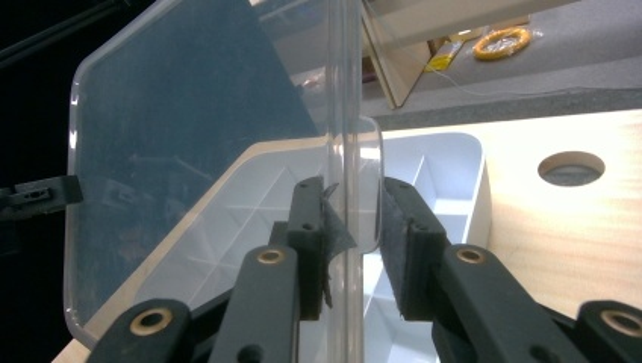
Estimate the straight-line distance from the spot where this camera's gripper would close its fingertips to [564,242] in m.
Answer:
0.241

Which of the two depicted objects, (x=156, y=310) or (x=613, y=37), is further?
(x=613, y=37)

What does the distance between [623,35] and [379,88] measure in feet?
3.728

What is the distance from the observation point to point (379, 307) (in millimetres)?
231

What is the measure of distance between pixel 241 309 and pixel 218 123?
0.176m

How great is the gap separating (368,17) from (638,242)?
1.605m

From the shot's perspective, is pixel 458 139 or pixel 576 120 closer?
pixel 458 139

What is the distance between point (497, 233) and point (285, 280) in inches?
11.20

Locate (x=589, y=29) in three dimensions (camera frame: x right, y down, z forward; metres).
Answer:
(1.360, -0.767, 1.652)

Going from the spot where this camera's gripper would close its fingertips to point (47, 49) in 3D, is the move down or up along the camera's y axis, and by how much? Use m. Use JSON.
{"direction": "up", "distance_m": 0.381}

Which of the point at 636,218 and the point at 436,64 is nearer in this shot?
the point at 636,218

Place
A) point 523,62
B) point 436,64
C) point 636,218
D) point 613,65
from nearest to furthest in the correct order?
point 636,218 → point 613,65 → point 523,62 → point 436,64

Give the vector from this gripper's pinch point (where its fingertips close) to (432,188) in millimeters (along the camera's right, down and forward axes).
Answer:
(105, 1, 223)

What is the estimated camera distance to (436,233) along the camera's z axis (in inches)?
2.96

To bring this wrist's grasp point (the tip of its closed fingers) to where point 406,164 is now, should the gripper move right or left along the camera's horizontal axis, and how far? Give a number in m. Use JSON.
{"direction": "right", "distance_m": 0.080}

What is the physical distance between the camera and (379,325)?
0.236 m

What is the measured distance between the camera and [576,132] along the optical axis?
0.336 meters

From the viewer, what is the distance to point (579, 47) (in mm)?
1585

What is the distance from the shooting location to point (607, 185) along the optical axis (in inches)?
11.03

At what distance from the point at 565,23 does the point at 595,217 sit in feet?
6.900

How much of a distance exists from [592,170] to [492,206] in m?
0.102

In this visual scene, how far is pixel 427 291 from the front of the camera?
0.254 ft

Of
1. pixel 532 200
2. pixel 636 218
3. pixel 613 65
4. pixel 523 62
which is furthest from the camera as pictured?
pixel 523 62

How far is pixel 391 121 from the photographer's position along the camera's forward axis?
1.819 meters

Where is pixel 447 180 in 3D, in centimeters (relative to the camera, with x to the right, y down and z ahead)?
(12.6, 0.0, 32.6)

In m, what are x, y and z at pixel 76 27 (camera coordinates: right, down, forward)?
(-0.737, -0.464, 0.987)

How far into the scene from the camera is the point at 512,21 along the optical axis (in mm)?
2088
